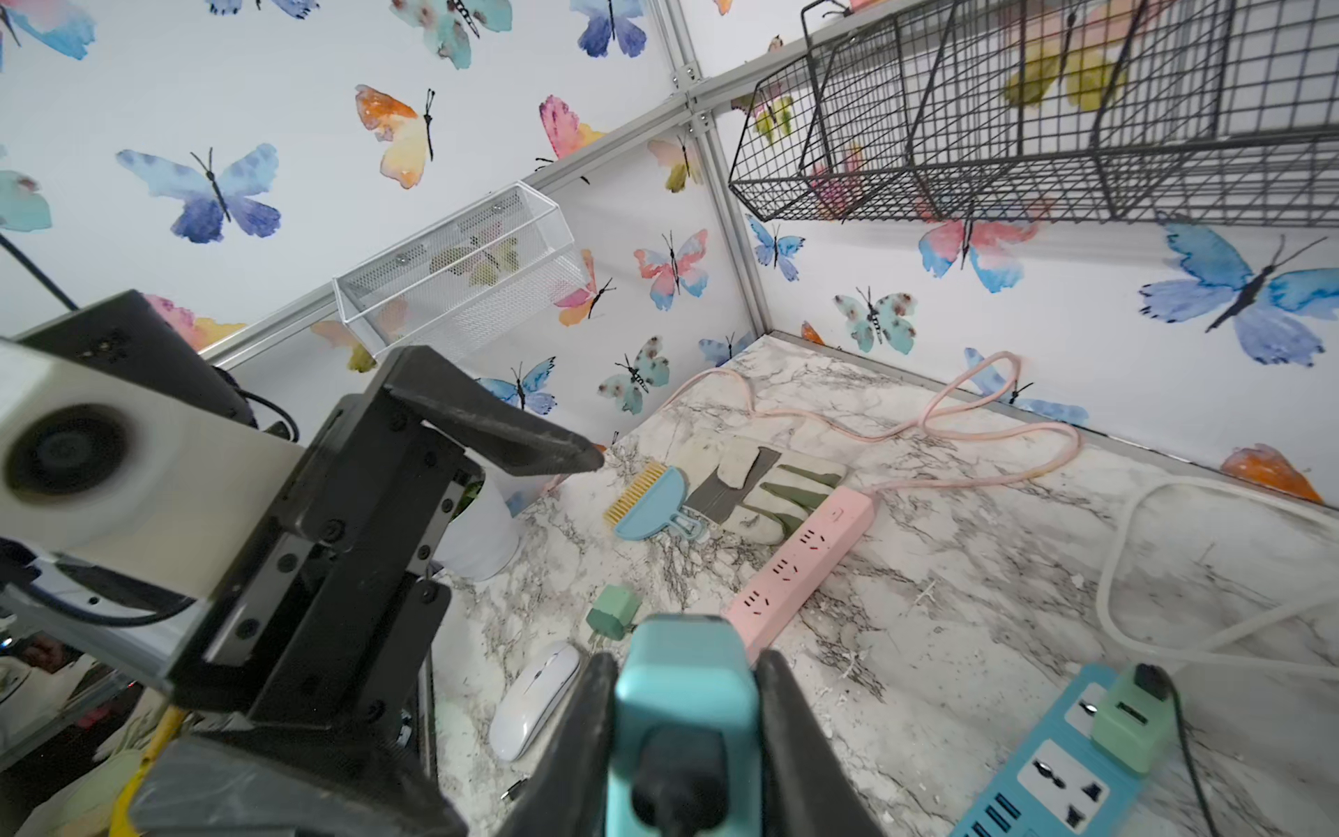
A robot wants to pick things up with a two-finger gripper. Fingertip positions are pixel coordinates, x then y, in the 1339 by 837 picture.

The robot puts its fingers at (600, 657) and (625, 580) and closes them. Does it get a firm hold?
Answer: Yes

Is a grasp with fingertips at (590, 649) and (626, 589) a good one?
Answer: Yes

